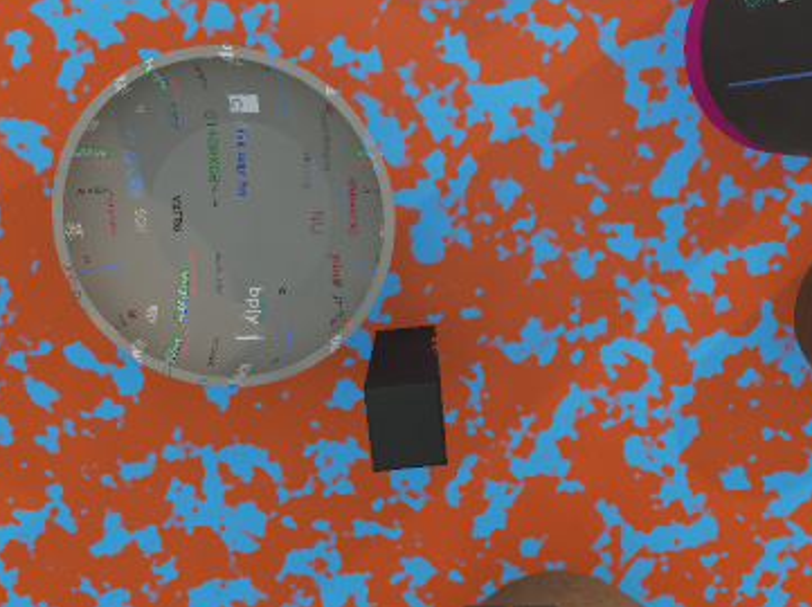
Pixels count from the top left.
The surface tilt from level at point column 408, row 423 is 0 degrees.
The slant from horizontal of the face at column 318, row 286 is 37 degrees.
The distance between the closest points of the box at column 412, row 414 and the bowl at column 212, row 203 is 7 mm.
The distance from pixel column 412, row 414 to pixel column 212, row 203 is 89 mm.
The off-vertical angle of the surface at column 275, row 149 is 90 degrees.
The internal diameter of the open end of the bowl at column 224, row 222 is 77 mm.
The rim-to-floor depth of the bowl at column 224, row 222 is 24 mm.
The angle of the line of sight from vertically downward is 10 degrees.
